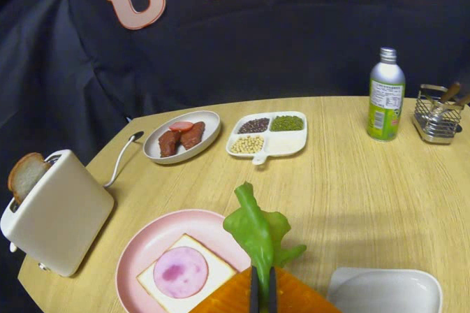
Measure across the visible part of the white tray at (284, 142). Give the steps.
Actual size ≈ 16.7 cm
Edge pixels: (227, 141), (306, 135)
Apparent size = sqrt((306 - 227)^2 + (141 - 135)^2) = 79 px
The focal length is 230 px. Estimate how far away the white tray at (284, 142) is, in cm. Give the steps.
Distance from the camera = focal length * actual size / apparent size = 230 * 16.7 / 79 = 48.6 cm
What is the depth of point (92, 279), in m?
0.277
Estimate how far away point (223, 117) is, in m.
0.607
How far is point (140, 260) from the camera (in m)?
0.282
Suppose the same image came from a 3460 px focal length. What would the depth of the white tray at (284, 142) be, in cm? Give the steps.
Distance from the camera = focal length * actual size / apparent size = 3460 * 16.7 / 79 = 731.4 cm
